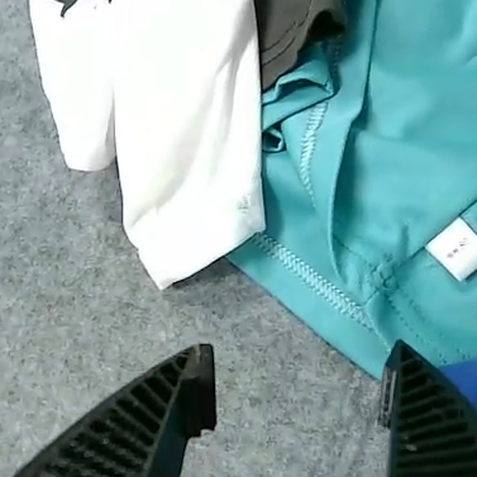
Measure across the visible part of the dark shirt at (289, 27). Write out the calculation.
Physical size ≈ 3.7 cm
Opposite edges: (258, 30), (344, 23)
Size in the image = √((344 - 258)² + (30 - 23)²) = 86 px
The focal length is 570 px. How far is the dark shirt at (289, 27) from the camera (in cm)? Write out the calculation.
Depth = focal length × physical size / size in the image = 570 × 3.7 / 86 = 24.5 cm
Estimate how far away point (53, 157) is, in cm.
29.7
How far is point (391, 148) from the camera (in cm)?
21.3
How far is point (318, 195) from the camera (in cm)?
22.1
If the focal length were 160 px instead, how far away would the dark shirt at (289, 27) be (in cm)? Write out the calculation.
Depth = focal length × physical size / size in the image = 160 × 3.7 / 86 = 6.9 cm
